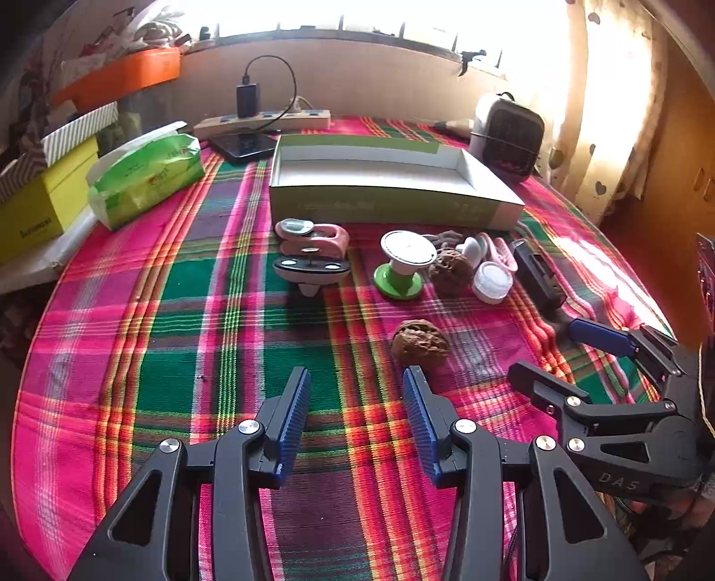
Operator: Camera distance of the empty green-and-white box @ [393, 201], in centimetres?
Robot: 20.8 centimeters
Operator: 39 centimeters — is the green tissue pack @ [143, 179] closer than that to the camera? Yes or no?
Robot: yes
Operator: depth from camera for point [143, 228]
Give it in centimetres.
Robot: 19.6 centimeters
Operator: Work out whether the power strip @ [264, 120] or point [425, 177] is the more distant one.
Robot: the power strip @ [264, 120]
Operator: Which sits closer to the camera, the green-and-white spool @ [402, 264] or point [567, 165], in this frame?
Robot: the green-and-white spool @ [402, 264]
